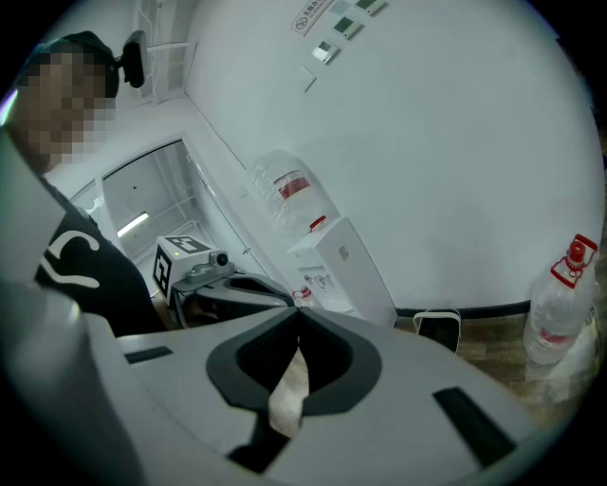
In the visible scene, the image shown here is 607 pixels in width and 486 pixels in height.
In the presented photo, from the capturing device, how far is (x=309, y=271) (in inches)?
29.23

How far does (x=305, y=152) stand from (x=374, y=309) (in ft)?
3.120

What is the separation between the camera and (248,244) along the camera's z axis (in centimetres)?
121.3

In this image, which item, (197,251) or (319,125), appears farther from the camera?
(319,125)

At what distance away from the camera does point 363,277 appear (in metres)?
0.727

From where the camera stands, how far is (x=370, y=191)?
1.932 feet

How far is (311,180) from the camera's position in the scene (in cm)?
73.2

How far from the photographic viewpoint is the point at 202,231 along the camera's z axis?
12.097 ft

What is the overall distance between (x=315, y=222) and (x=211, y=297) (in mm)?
614

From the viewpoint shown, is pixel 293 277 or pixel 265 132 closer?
pixel 265 132

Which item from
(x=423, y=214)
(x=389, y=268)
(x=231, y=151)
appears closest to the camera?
(x=423, y=214)

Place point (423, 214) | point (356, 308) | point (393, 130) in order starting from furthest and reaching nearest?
point (356, 308) → point (423, 214) → point (393, 130)

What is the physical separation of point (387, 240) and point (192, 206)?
14.612ft

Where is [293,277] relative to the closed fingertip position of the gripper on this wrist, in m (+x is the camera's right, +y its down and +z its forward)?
(-0.080, 0.292, 1.187)

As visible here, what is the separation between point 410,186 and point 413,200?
0.194 ft

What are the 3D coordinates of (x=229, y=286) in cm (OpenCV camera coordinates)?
(-8.9, 5.5, 15.7)

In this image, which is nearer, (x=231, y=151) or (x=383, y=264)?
(x=383, y=264)

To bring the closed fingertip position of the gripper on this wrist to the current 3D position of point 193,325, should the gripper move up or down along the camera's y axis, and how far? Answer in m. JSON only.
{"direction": "down", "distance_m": 0.051}

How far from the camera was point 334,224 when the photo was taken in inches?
27.39

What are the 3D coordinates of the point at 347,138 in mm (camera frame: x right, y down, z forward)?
(189, -432, 517)

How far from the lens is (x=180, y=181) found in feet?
8.195

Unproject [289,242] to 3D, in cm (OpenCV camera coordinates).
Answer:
(-10.8, 1.9, 116.8)

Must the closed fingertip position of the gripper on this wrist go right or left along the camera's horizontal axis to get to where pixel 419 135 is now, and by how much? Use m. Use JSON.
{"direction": "right", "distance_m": 0.405}

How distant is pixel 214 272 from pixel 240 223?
1139mm

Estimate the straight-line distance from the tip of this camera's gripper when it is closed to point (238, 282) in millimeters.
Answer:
114

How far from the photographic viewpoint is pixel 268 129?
0.740 m

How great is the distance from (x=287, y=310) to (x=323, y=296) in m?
0.789
